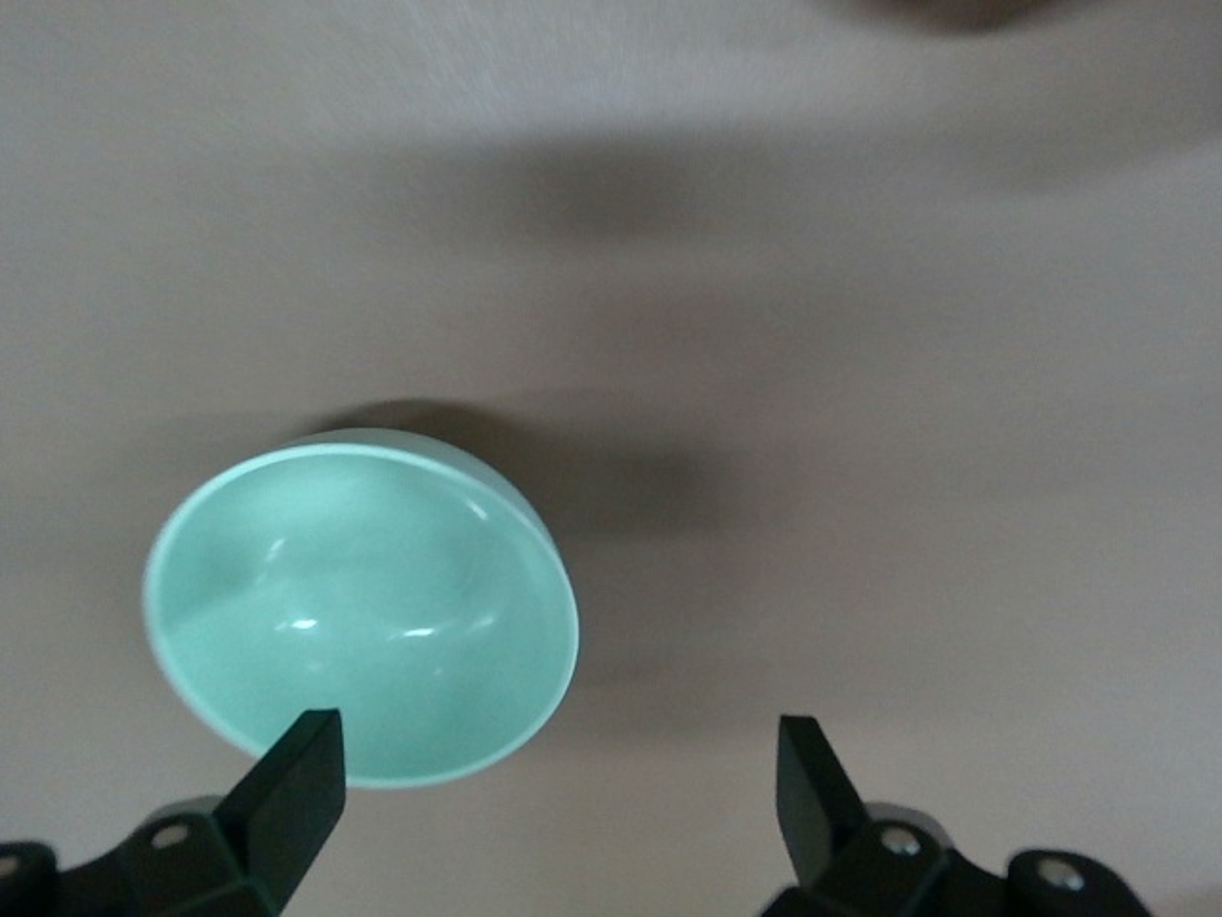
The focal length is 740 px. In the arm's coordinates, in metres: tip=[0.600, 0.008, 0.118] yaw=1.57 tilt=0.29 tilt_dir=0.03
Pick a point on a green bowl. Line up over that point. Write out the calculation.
Green bowl: pixel (367, 574)
Going straight down, the gripper lands at: (579, 482)
Error right in the image ≈ -0.081 m
Error up in the image ≈ -0.031 m
Image right, in the arm's axes = (cos(yaw), sin(yaw)) = (cos(1.57), sin(1.57)) = (0.001, 1.000)
Image up, in the arm's axes = (-sin(yaw), cos(yaw)) = (-1.000, 0.001)
Move = error right · image right + error up · image up = -0.081 · (0.001, 1.000) + (-0.031) · (-1.000, 0.001) = (0.031, -0.081) m
New position = tip + move = (0.600, 0.008) + (0.031, -0.081) = (0.631, -0.073) m
Length of the move = √(0.031² + (-0.081)²) = 0.087 m
Lined up already (within 0.02 m)? 0.087 ≥ 0.02, so no
